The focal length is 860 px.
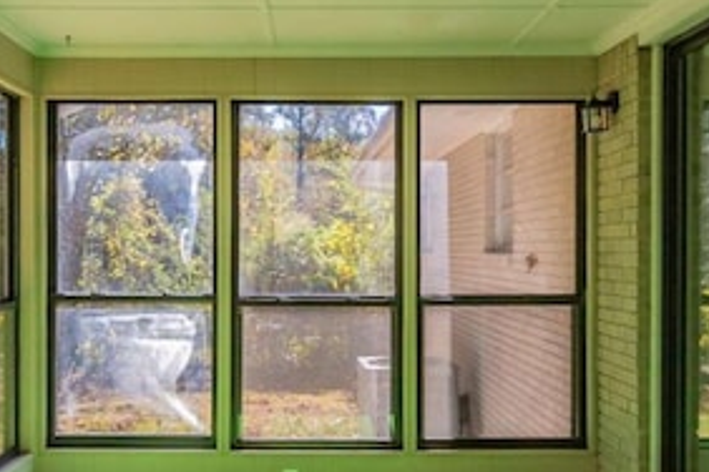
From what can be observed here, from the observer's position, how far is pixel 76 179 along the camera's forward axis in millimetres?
4930

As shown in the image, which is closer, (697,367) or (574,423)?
(697,367)

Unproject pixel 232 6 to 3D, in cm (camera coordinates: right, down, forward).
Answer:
(-59, -109, 412)

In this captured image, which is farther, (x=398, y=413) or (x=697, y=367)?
(x=398, y=413)

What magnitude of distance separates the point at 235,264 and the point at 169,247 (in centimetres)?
40

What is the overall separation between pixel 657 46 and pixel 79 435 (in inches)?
150

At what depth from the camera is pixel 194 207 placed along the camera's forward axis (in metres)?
4.95

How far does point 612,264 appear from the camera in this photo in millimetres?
4840

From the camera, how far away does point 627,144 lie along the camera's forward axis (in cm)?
468

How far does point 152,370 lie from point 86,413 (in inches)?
17.9

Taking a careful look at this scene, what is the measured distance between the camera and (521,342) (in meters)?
5.05

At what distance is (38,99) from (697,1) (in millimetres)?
3459

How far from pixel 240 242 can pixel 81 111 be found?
1193mm

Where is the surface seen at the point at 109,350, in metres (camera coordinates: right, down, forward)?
(-1.43, 0.67, 4.92)

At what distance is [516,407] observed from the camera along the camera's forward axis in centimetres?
501

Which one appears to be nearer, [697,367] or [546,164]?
[697,367]

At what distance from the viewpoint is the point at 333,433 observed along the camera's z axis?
4.96 m

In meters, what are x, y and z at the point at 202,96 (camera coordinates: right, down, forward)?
(-0.88, -0.79, 4.91)

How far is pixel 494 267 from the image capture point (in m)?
5.04

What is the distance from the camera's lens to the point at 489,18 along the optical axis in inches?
174

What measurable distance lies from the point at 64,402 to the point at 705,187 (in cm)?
363
